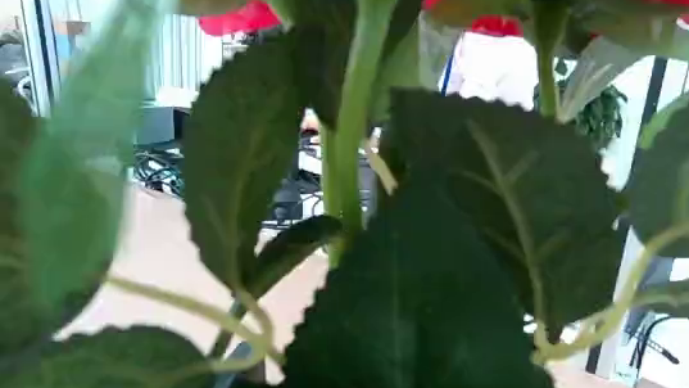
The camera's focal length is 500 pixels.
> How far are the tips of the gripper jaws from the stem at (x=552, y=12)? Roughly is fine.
110 mm.
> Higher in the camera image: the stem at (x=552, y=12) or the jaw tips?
The stem at (x=552, y=12).
